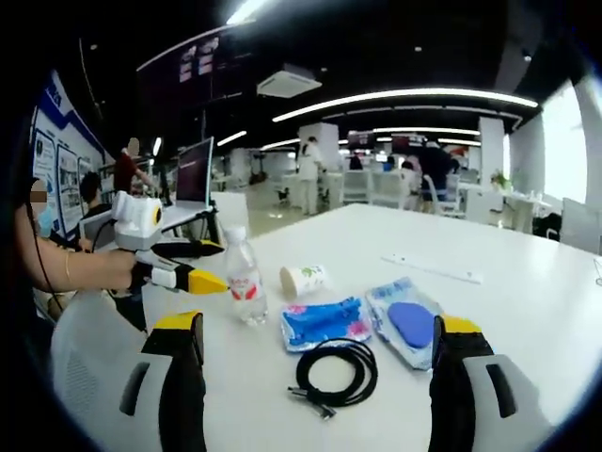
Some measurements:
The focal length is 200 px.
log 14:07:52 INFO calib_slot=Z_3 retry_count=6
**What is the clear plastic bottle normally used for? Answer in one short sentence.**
It is normally used to hold water or another drink.

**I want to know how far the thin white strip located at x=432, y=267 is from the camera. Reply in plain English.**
The camera depth at the thin white strip located at x=432, y=267 is 45 cm.

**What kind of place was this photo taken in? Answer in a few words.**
A large open-plan office or lab

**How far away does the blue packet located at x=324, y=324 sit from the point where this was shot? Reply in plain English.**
The camera depth at the blue packet located at x=324, y=324 is 29 cm.

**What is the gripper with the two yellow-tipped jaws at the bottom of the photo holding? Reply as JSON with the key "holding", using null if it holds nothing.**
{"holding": null}

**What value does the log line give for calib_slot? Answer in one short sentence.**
The log line gives calib_slot as Z_3.

